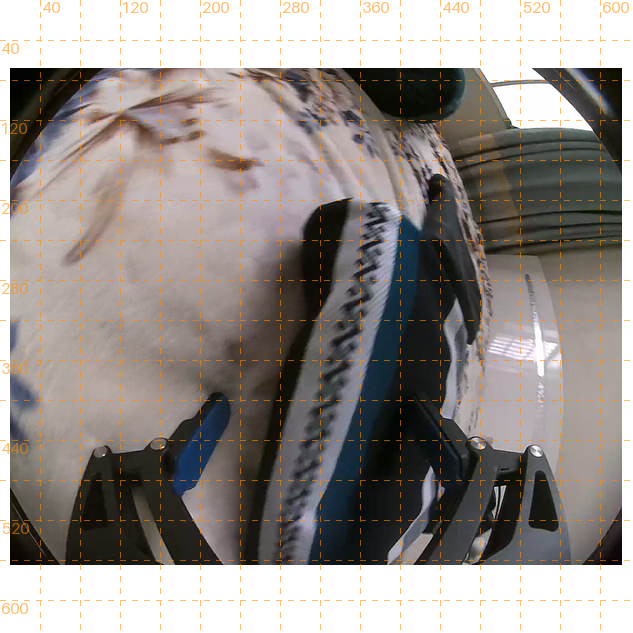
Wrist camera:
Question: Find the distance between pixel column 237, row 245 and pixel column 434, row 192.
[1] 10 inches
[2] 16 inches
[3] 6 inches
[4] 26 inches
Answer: [2]

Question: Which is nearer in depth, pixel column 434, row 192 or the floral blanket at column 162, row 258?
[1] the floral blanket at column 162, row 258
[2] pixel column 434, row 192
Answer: [1]

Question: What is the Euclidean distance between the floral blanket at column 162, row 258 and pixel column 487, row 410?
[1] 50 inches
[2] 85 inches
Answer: [1]

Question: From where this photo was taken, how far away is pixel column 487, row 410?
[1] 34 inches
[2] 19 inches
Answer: [1]

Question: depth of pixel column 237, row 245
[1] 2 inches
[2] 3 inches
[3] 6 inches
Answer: [2]

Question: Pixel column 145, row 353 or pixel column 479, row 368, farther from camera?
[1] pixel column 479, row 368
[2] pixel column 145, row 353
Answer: [1]

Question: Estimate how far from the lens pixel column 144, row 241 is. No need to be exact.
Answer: 2 inches

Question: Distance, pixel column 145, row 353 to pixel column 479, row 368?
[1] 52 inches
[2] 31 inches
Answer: [2]

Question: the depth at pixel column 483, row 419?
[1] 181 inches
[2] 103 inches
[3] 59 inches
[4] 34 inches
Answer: [4]

